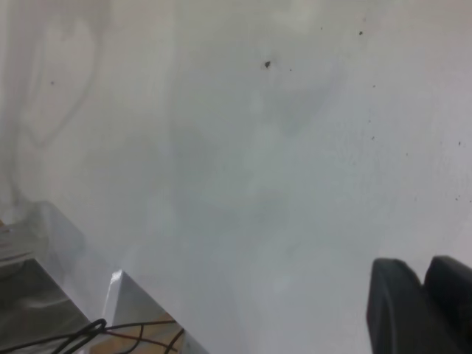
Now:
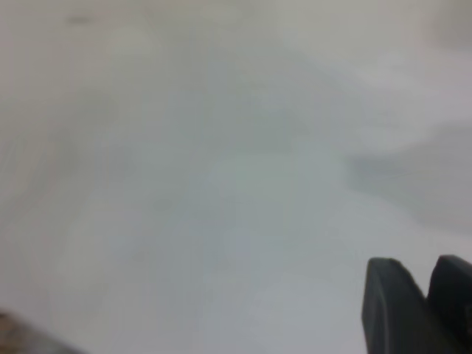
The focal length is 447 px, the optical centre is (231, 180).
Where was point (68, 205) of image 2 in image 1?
[243, 240]
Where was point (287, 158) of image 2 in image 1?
out of view
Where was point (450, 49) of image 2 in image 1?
out of view
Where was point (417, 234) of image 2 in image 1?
out of view
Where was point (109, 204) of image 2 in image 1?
[281, 247]
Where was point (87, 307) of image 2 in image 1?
[245, 343]
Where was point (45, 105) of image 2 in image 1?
[237, 145]
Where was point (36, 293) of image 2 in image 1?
[202, 317]
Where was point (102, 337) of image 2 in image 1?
out of view
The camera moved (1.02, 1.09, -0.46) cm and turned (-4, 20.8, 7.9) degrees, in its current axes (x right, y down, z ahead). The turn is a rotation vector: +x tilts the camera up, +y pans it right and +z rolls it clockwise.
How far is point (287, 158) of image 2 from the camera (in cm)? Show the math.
Same point in image 1: out of view, so can't triangulate
Estimated depth ≈ 26.6 cm
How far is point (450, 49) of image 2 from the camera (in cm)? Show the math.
Same point in image 1: out of view, so can't triangulate
Estimated depth ≈ 22.3 cm
